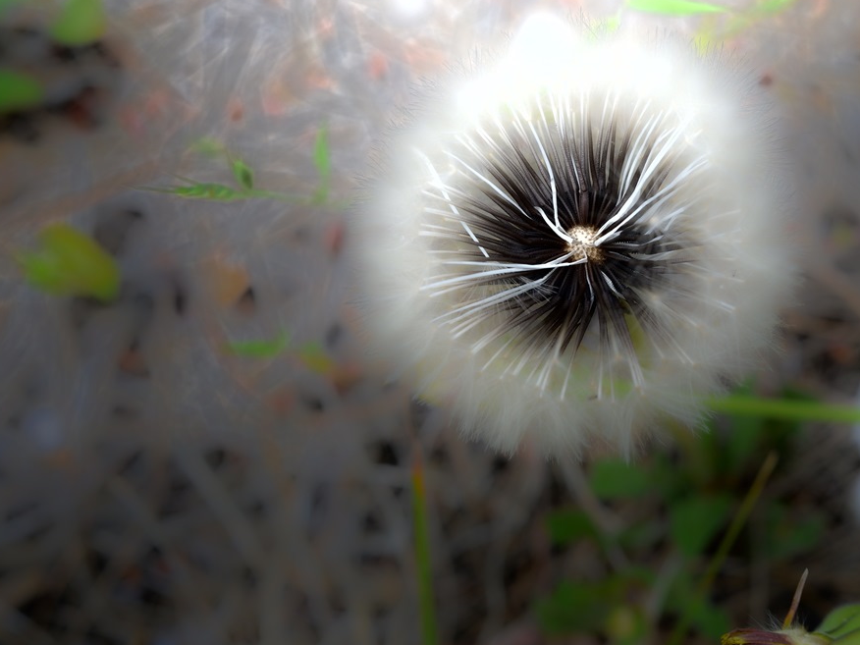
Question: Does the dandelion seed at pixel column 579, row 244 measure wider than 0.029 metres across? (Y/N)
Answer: Y

